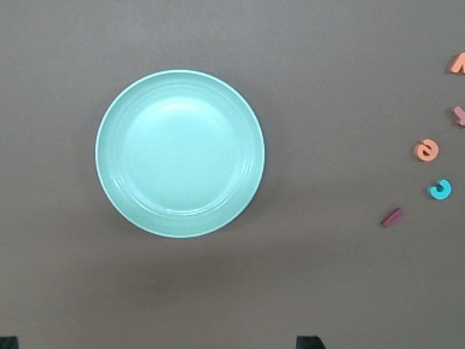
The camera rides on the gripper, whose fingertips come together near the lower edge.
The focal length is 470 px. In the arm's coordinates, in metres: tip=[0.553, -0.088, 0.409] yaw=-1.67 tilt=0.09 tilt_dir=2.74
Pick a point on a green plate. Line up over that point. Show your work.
Green plate: at (181, 153)
Going straight down, the gripper lands at: (188, 163)
Gap right in the picture ≈ -0.009 m
Gap up in the picture ≈ 0.011 m
Picture right, in the arm's axes = (cos(yaw), sin(yaw)) = (cos(-1.67), sin(-1.67)) = (-0.099, -0.995)
Picture up, in the arm's axes = (-sin(yaw), cos(yaw)) = (0.995, -0.099)
Move = gap right * picture right + gap up * picture up = -0.009 * (-0.099, -0.995) + 0.011 * (0.995, -0.099) = (0.012, 0.008) m
Target = tip + move = (0.553, -0.088) + (0.012, 0.008) = (0.565, -0.080) m
Length of the move = sqrt(0.012^2 + 0.008^2) = 0.014 m
Already lined up (within 0.02 m)? 0.014 < 0.02, so yes
